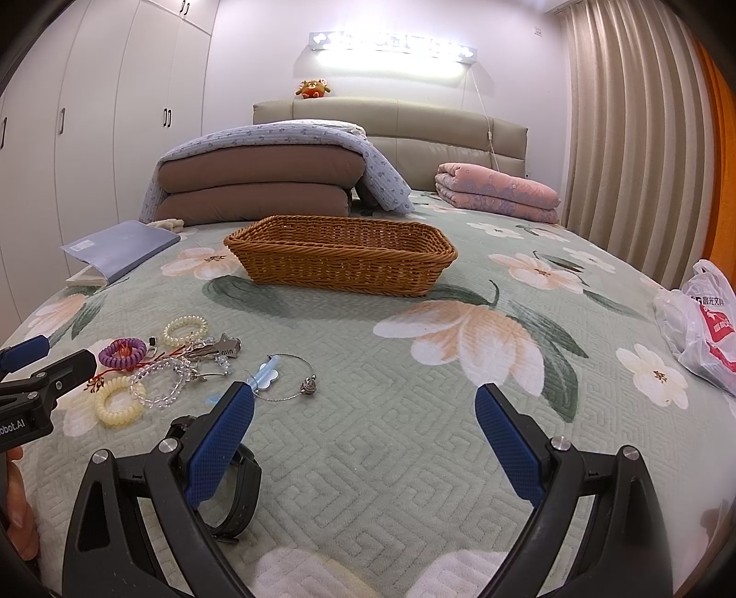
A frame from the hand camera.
Prompt: the point at [135, 356] or the point at [225, 294] nearer to camera
A. the point at [135, 356]
B. the point at [225, 294]
Response: A

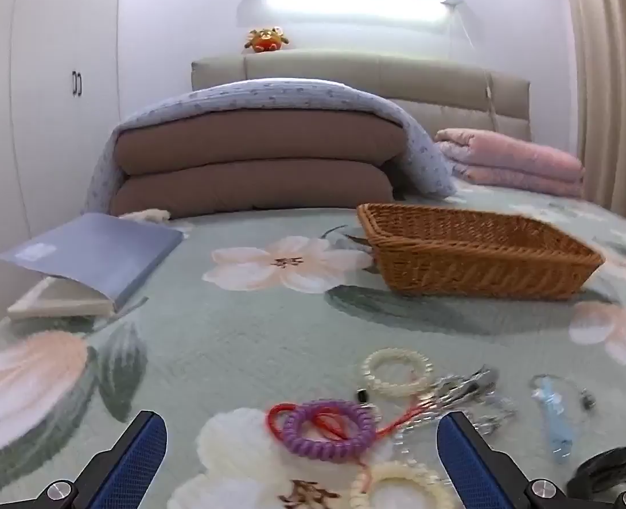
Prompt: the point at [4, 334] or the point at [497, 113] nearer to camera
A. the point at [497, 113]
B. the point at [4, 334]
Response: B

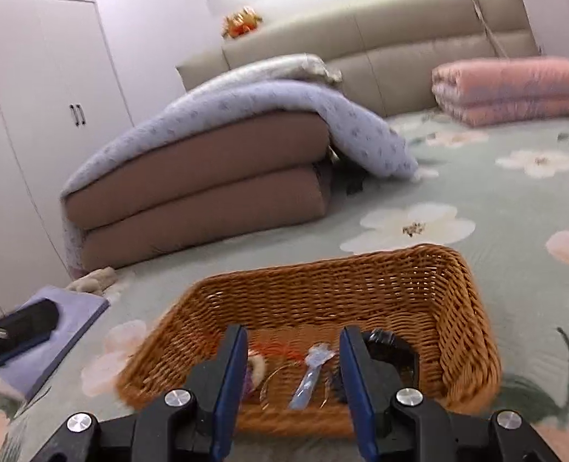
Prompt: the point at [393, 389] or the point at [73, 50] nearer to camera
A. the point at [73, 50]
B. the point at [393, 389]
Response: B

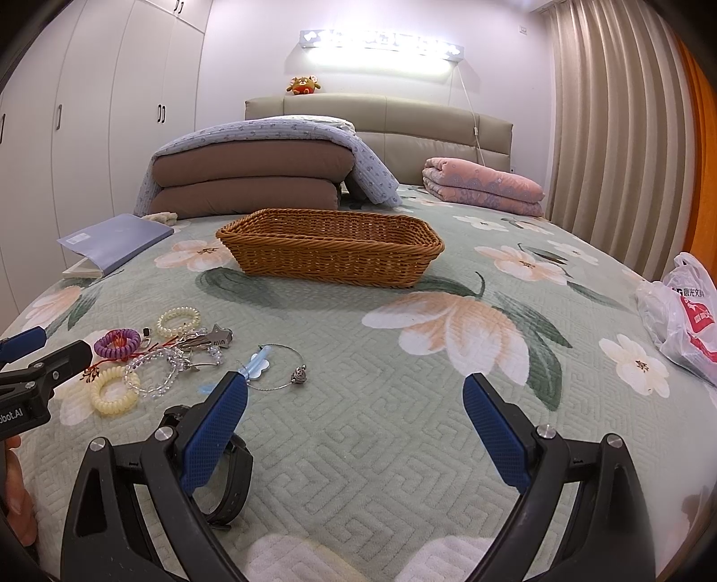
Prompt: the point at [286, 76] or the point at [195, 391] nearer to camera
A. the point at [195, 391]
B. the point at [286, 76]
Response: A

